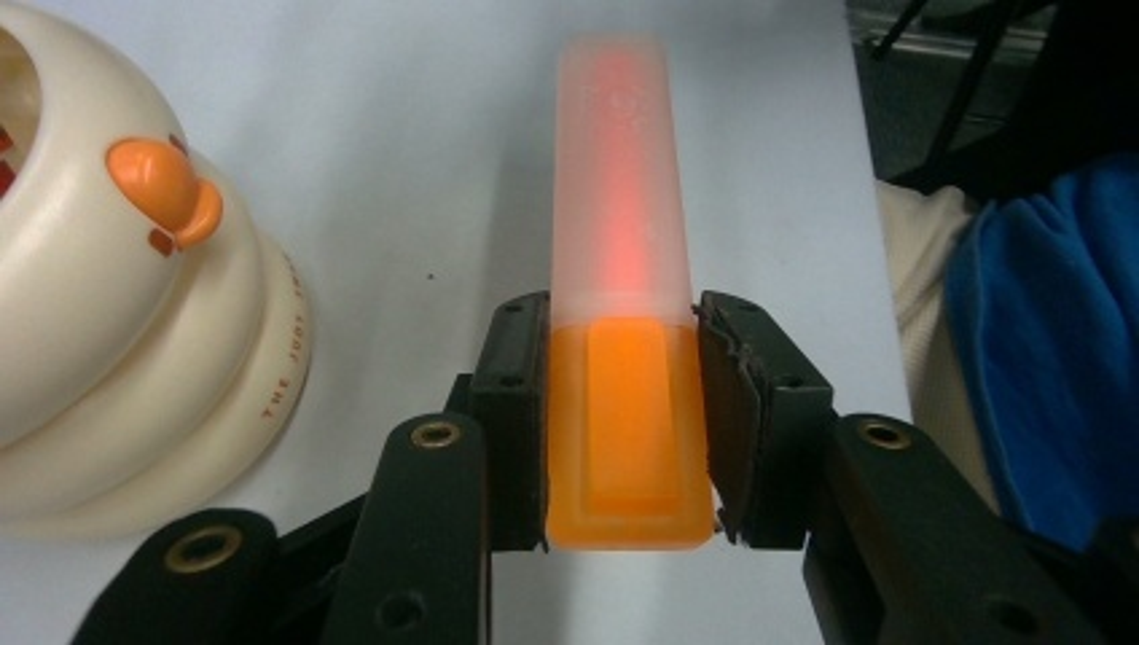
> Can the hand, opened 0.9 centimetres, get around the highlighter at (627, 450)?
no
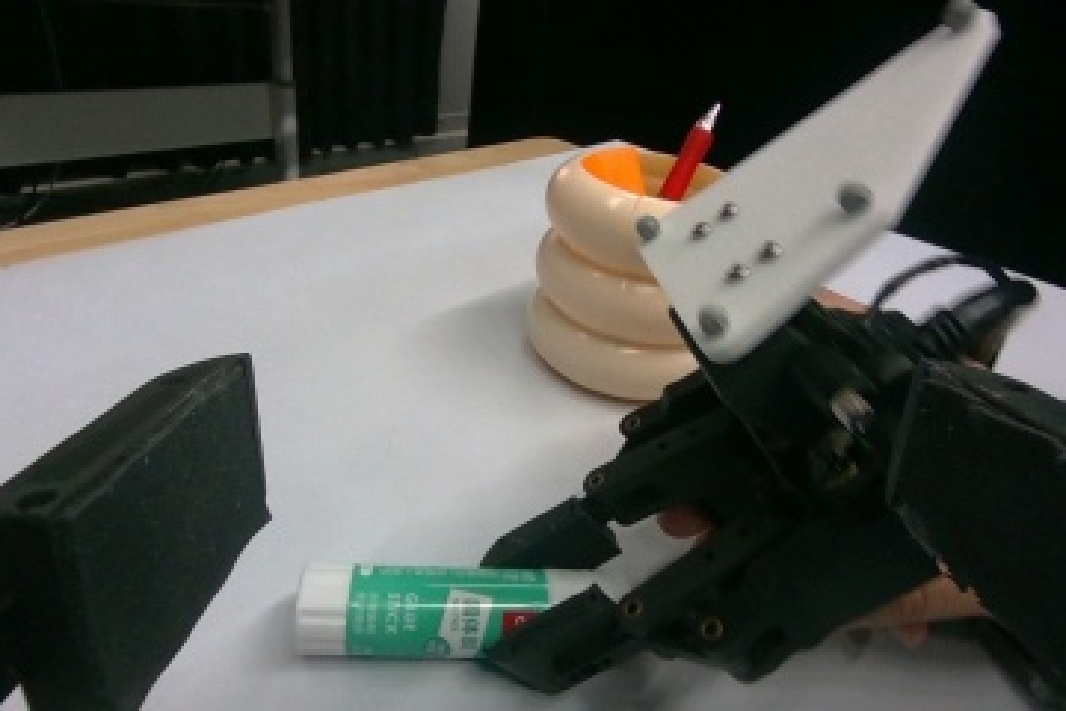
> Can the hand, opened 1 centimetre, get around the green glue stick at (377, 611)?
no
